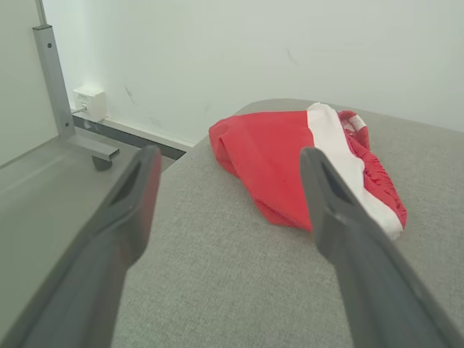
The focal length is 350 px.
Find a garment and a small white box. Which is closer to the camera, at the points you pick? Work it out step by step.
Garment: at (258, 140), depth ≈ 36.6 cm
Small white box: at (90, 95), depth ≈ 101.4 cm
Compare the depths: 36.6 < 101.4
Closer to the camera: garment
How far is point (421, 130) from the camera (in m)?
0.45
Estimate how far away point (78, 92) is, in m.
1.03
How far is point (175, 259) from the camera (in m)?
0.28
